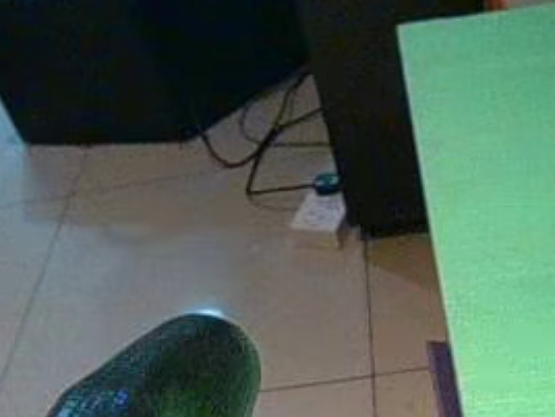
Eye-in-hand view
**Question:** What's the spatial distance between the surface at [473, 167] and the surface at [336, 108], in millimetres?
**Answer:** ~606 mm

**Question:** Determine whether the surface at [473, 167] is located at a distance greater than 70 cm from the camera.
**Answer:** No

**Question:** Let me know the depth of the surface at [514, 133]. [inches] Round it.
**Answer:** I'd estimate 17 in.

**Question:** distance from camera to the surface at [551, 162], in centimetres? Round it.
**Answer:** About 41 cm.

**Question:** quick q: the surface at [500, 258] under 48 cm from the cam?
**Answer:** Yes

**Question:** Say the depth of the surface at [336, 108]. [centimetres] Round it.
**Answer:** It's roughly 102 cm from the lens.

